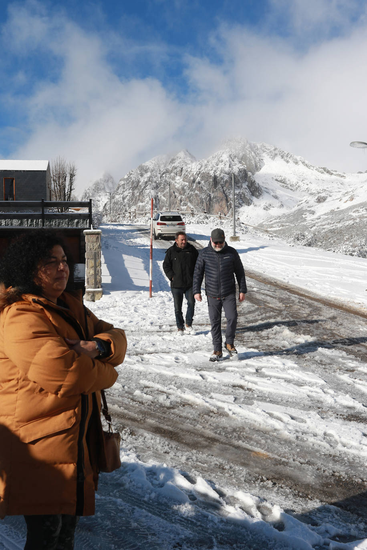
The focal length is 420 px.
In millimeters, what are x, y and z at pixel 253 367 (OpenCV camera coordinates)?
(1001, 1328, 5980)

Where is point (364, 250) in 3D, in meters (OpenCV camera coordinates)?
(10.71, -1.46, 24.69)

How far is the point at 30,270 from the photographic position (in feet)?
6.41

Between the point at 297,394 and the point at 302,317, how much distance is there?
4.46 meters

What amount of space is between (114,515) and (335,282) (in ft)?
39.3

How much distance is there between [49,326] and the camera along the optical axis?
1.80 m

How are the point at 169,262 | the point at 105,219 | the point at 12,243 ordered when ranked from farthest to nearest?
the point at 105,219
the point at 169,262
the point at 12,243

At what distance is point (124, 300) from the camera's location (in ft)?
36.0

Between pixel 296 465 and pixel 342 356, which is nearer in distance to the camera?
pixel 296 465

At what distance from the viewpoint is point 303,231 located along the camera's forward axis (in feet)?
142

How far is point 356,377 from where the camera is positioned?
5.56m

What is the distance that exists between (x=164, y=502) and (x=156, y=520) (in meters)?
0.20

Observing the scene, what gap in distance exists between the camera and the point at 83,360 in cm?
179

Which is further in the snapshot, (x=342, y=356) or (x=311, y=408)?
(x=342, y=356)

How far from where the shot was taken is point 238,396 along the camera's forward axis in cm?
492

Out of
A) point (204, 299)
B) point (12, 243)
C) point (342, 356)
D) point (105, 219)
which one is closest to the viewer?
point (12, 243)

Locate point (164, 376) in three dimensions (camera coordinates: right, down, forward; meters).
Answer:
(-0.25, 1.36, 5.63)

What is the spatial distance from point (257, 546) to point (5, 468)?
67.0 inches

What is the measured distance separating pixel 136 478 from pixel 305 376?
3075 millimetres

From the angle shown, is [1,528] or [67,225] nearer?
[1,528]

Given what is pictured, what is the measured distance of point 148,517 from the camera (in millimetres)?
2842

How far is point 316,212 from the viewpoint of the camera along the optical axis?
63.9 meters

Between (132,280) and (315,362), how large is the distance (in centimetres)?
826
